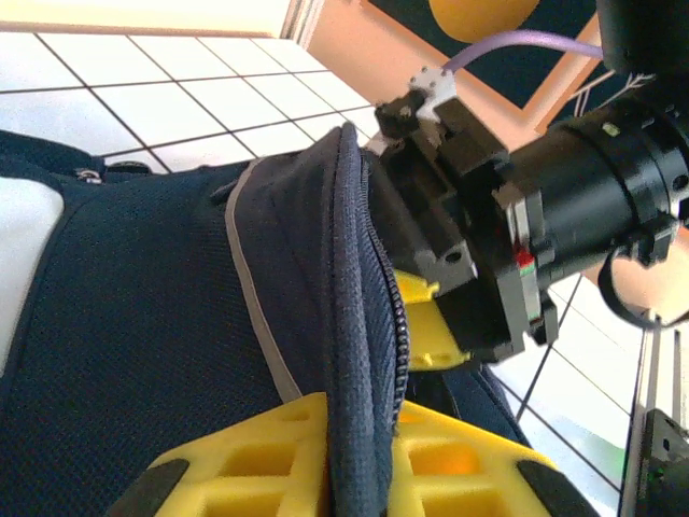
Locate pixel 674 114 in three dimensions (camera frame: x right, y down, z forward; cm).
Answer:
(11.8, -5.2, 15.0)

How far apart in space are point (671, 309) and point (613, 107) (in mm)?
567

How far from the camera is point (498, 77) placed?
0.61 m

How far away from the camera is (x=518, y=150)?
0.558 ft

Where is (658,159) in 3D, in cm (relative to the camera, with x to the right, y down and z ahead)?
(11.1, -3.5, 14.8)

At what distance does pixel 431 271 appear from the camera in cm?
13.7

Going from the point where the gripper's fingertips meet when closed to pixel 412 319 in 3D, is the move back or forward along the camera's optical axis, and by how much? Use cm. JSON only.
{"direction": "forward", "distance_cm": 9.4}

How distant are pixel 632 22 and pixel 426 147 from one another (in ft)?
0.24

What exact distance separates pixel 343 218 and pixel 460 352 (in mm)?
118

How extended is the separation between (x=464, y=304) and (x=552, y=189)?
5.6 centimetres

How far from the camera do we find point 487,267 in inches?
5.76

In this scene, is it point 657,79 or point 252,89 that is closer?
point 657,79

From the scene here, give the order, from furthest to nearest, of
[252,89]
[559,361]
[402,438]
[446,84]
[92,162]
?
[252,89] → [559,361] → [92,162] → [446,84] → [402,438]

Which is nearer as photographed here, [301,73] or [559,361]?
[559,361]

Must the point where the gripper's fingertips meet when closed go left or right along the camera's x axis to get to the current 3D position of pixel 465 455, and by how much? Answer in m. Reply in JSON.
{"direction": "right", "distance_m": 0.019}

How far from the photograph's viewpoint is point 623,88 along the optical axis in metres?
0.54

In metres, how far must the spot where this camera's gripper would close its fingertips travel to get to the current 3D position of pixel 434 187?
0.09

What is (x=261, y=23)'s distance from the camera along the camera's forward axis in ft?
2.33

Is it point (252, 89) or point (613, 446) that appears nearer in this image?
point (613, 446)

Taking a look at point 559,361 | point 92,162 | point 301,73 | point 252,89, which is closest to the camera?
point 92,162

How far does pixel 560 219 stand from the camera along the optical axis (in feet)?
0.49

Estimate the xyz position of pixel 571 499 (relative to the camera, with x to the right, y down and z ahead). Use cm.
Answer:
(3.0, 3.1, 5.6)

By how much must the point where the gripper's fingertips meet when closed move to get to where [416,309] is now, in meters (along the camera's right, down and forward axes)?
(0.031, -0.013, 0.094)

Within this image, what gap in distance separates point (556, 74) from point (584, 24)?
63 mm

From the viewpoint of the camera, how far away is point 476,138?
5.74 inches

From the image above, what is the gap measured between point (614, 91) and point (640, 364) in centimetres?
34.4

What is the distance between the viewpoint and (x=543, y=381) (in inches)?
15.80
